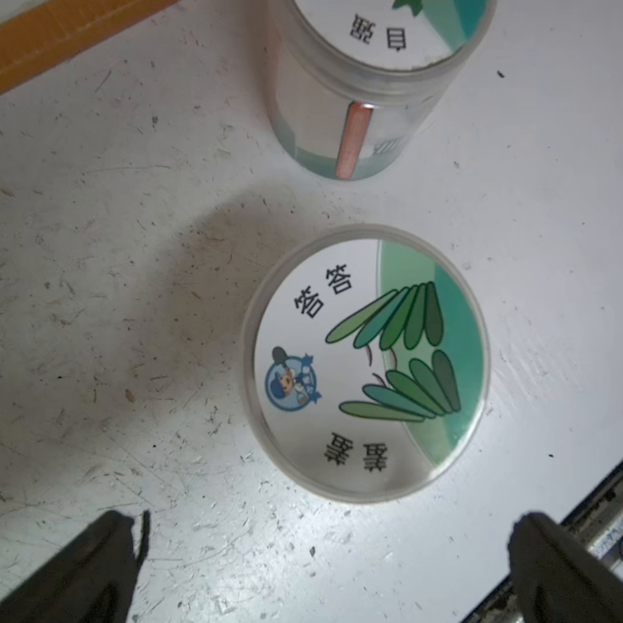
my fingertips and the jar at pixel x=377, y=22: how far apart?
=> 5.7 inches.
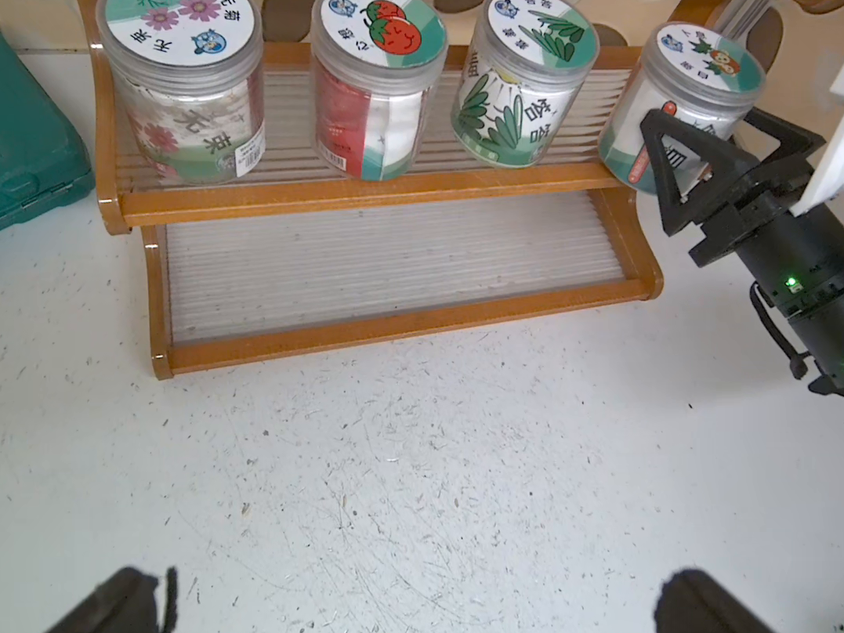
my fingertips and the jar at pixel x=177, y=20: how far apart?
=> 11.6 inches.
